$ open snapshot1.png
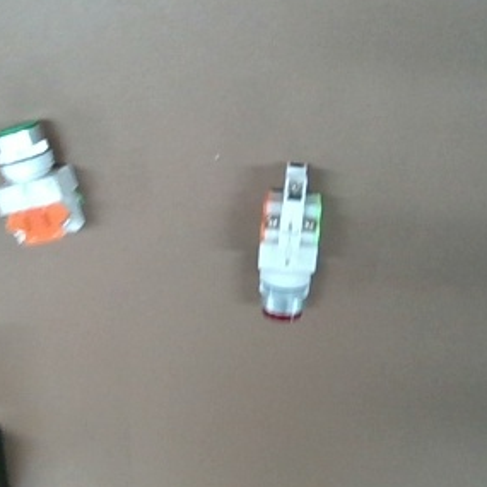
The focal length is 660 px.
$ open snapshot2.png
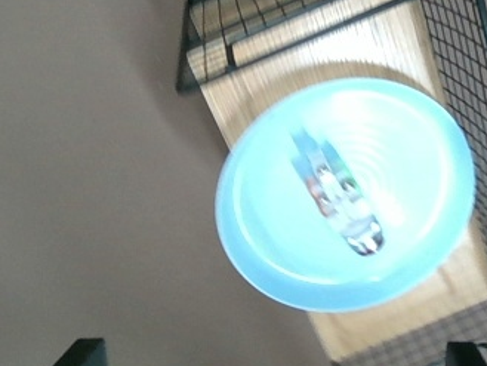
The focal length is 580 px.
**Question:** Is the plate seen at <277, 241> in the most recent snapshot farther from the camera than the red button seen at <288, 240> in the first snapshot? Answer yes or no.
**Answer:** Yes.

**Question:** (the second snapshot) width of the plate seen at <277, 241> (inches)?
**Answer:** About 7.2 in.

